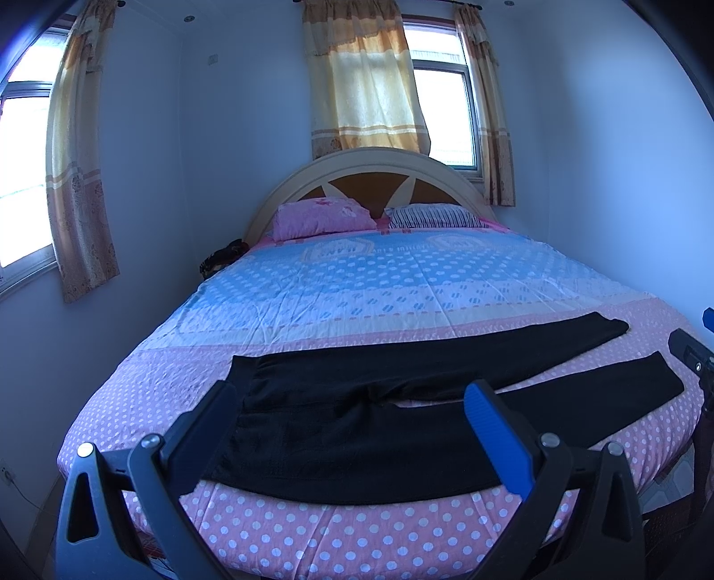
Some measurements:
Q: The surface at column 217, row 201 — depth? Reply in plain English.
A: The surface at column 217, row 201 lies at roughly 1.85 m from the camera.
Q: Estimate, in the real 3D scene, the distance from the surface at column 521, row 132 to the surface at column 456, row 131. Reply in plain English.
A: The surface at column 456, row 131 lies at a distance from the surface at column 521, row 132 of about 0.57 m.
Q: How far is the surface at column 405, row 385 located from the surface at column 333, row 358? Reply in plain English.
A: Going straight from the surface at column 405, row 385 to the surface at column 333, row 358 covers 0.14 m.
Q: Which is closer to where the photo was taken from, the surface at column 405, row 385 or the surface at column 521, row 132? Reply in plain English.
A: In this photo, of the surface at column 405, row 385 and the surface at column 521, row 132, the one closer to the camera is the surface at column 405, row 385.
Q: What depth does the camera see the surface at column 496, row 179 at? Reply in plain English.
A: The distance between the lens and the surface at column 496, row 179 is 1.70 m.
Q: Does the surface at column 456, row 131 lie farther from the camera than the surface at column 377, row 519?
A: yes
